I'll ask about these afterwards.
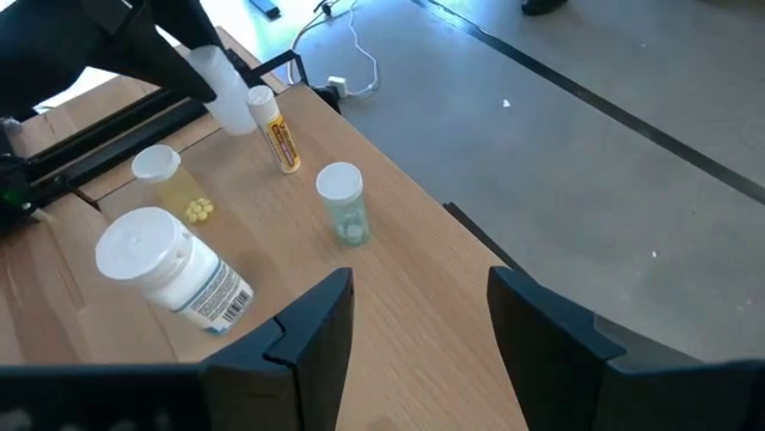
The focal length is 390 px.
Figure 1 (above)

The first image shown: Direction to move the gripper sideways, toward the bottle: left.
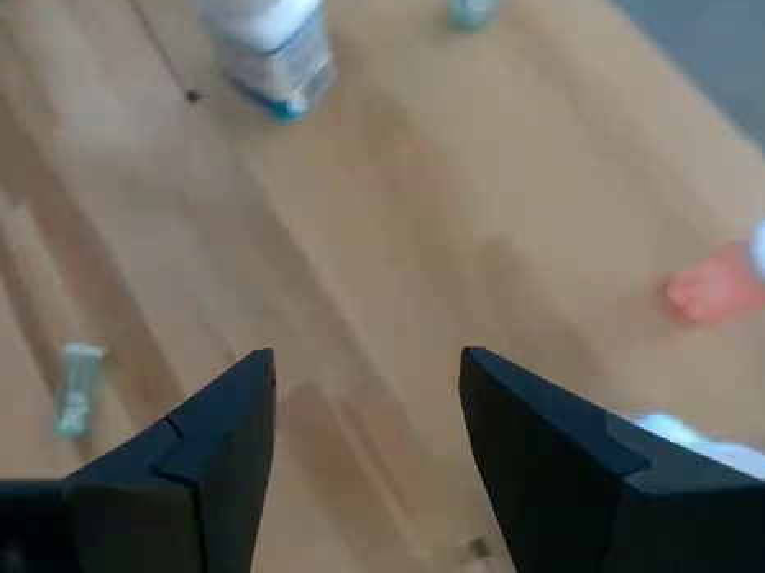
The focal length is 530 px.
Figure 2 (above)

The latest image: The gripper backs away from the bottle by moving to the right.
